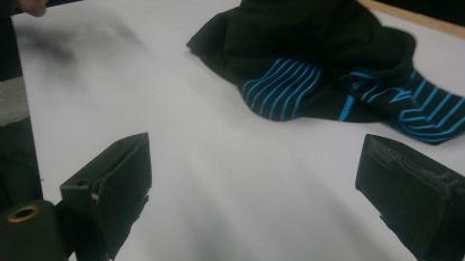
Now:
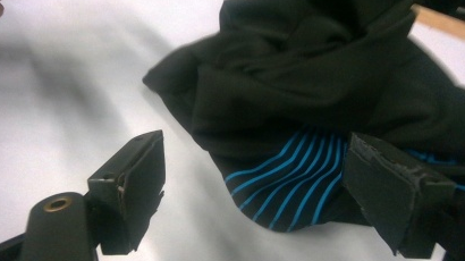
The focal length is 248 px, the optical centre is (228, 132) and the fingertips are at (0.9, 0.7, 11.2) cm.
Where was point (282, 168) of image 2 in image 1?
[276, 73]
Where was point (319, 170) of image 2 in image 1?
[300, 77]
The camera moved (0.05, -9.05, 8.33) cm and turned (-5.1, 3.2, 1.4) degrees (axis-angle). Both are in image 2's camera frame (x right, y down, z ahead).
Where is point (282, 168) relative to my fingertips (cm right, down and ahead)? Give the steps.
Match in image 1: (276, 73)
Lens distortion: small
Without the rotation = (276, 73) rotated by (5.1, -3.2, -1.4) degrees = (261, 49)
Shift in y = 49 - 168 = -119 px
Pixels from centre = 49 - 132 = -83 px
Depth = (focal length * move down - pixels from centre * move ahead) / shift = (248 * (-9.05) - (-83) * 8.33) / (-119) = (-2244.4 - (-691.39)) / (-119) = -1553.01 / (-119) = 13.1 cm
Right of the camera = (x - centre x) * depth / focal length = (282 - 228) * 13.1 / 248 = 2.9 cm
Down from the camera = (y - centre y) * depth / focal length = (168 - 132) * 13.1 / 248 = 1.9 cm
From the fingertips = (right, down, depth) - fingertips = (2.9, 1.9, 13.1) - (0.9, 0.7, 11.2) = (2.0, 1.2, 1.9) cm
If I closed now, would that point be between the fingertips? maybe
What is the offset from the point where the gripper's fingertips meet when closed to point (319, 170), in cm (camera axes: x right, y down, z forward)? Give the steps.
Match in image 1: (300, 77)
Lens distortion: small
Without the rotation = (300, 77) rotated by (5.1, -3.2, -1.4) degrees = (285, 53)
Shift in y = 53 - 170 = -117 px
Pixels from centre = 53 - 132 = -79 px
Depth = (focal length * move down - pixels from centre * move ahead) / shift = (248 * (-9.05) - (-79) * 8.33) / (-117) = (-2244.4 - (-658.07)) / (-117) = -1586.33 / (-117) = 13.6 cm
Right of the camera = (x - centre x) * depth / focal length = (319 - 228) * 13.6 / 248 = 5.0 cm
Down from the camera = (y - centre y) * depth / focal length = (170 - 132) * 13.6 / 248 = 2.1 cm
From the fingertips = (right, down, depth) - fingertips = (5.0, 2.1, 13.6) - (0.9, 0.7, 11.2) = (4.1, 1.4, 2.4) cm
If I closed now, would that point be between the fingertips? no
